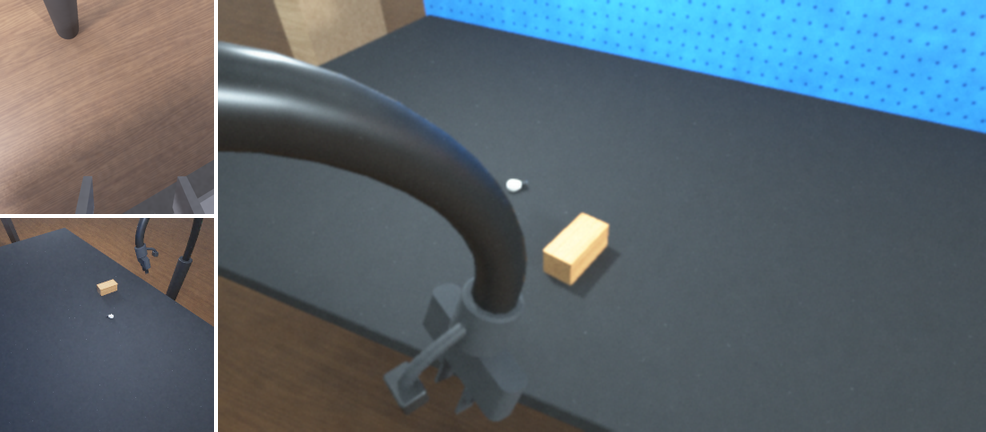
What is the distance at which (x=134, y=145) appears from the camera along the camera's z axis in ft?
2.54

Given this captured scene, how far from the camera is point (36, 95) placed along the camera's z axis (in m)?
0.71

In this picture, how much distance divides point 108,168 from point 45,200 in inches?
11.22

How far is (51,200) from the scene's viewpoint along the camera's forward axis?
2.441ft

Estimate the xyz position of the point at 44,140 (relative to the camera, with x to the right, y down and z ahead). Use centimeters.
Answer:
(-24.8, 13.4, 72.7)

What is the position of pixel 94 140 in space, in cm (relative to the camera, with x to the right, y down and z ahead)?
(-5.3, 14.0, 75.1)

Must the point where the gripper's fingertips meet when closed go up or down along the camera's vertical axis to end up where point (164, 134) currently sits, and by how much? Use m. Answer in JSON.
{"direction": "down", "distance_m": 0.078}

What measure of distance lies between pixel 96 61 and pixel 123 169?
0.47 m

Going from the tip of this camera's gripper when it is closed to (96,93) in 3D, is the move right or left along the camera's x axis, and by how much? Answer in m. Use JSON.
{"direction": "left", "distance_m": 0.058}

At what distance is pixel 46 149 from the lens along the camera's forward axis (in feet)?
2.39

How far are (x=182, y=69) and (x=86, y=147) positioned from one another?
53.5 centimetres

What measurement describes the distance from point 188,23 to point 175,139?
0.51m

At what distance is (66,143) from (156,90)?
0.44 m

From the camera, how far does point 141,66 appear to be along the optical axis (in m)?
0.76

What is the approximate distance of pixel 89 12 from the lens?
71.8cm

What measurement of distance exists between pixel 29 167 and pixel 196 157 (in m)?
0.73

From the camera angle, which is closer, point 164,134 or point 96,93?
point 96,93

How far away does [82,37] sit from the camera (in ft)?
2.37

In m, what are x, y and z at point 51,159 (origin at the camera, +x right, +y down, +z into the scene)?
(-0.226, 0.210, 0.734)

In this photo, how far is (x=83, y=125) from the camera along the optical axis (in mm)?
742

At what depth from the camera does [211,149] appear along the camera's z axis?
0.82 metres

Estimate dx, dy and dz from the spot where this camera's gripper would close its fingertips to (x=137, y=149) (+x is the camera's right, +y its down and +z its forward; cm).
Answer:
(12.0, 14.3, 68.9)
